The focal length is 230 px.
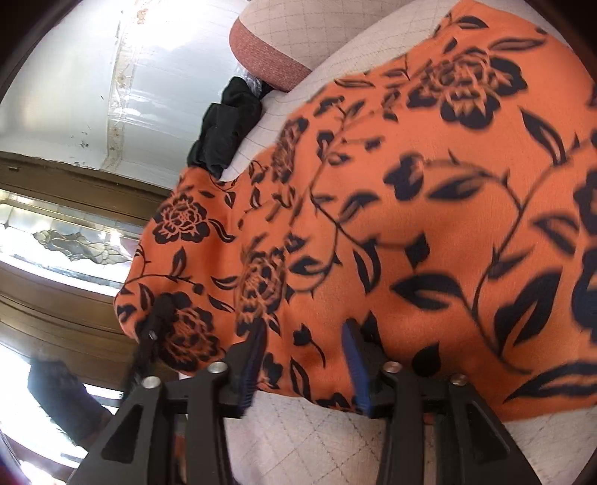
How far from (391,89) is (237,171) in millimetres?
373

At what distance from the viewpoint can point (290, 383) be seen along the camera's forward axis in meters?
0.121

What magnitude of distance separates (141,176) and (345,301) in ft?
4.085

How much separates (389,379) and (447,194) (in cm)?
7.7

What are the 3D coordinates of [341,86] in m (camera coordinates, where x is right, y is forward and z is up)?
(0.034, 0.154, 0.153)

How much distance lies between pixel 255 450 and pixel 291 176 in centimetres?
28.0

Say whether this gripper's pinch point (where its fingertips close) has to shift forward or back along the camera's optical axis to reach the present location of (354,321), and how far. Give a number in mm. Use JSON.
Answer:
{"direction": "back", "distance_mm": 25}

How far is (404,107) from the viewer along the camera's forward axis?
103mm

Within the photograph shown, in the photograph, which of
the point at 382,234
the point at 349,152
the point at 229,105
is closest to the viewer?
the point at 382,234

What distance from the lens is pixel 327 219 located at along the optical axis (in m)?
0.129

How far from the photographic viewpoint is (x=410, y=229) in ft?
0.299

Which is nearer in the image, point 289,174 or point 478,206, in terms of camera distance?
point 478,206

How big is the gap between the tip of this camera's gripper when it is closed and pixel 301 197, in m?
0.089

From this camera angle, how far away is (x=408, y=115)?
10.0cm

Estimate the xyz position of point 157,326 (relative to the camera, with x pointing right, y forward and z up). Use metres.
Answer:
(-0.121, 0.159, -0.053)

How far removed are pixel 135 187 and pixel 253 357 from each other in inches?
47.60

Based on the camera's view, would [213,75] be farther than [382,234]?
Yes

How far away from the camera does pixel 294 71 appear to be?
0.337 meters

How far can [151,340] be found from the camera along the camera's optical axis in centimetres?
14.7

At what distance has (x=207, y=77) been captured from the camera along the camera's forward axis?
55.4cm

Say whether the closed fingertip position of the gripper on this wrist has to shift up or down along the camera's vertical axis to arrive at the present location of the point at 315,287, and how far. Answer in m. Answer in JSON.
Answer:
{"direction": "up", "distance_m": 0.023}

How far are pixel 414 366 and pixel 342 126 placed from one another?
15.3 centimetres

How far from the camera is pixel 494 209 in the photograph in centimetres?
6.3

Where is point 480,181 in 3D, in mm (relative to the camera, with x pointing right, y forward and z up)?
(73, 68, 33)

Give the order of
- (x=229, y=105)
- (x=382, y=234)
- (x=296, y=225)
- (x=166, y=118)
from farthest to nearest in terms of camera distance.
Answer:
(x=166, y=118) > (x=229, y=105) > (x=296, y=225) > (x=382, y=234)

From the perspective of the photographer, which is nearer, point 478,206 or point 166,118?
point 478,206

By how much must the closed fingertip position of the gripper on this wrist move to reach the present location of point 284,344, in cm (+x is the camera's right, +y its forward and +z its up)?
(-1.1, 0.2, -1.2)
